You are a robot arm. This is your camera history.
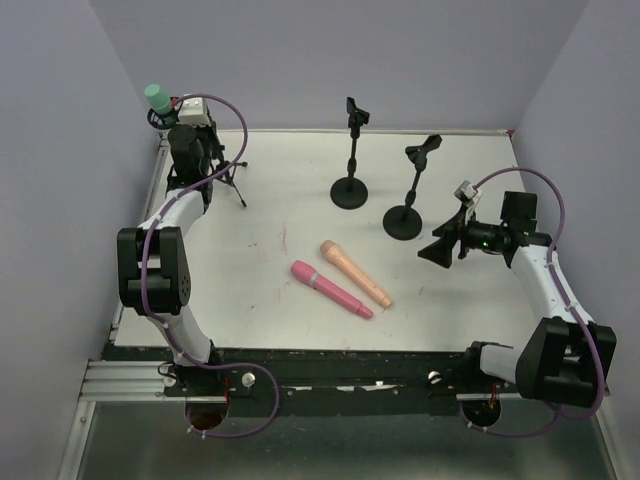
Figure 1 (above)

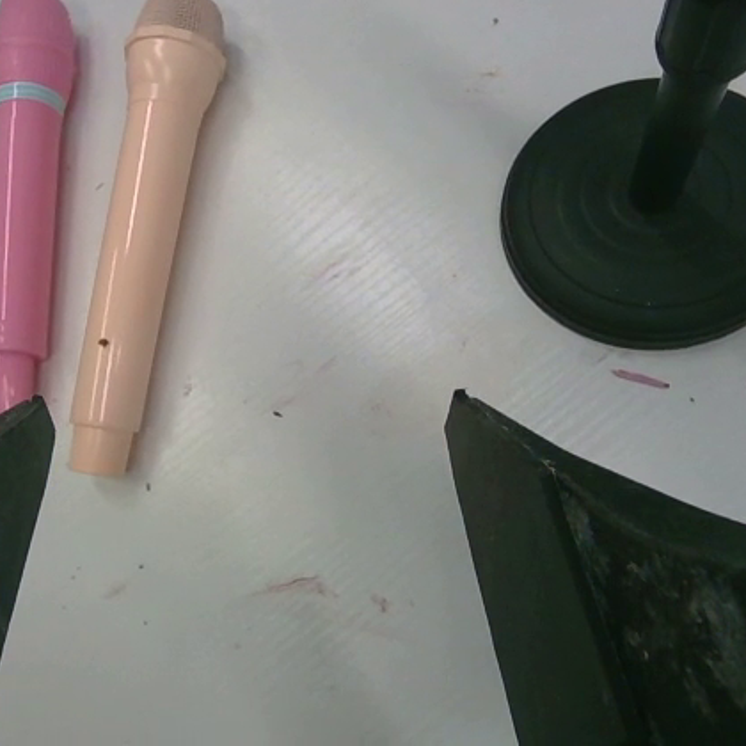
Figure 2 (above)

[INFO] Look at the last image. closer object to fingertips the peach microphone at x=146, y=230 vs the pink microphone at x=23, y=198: peach microphone
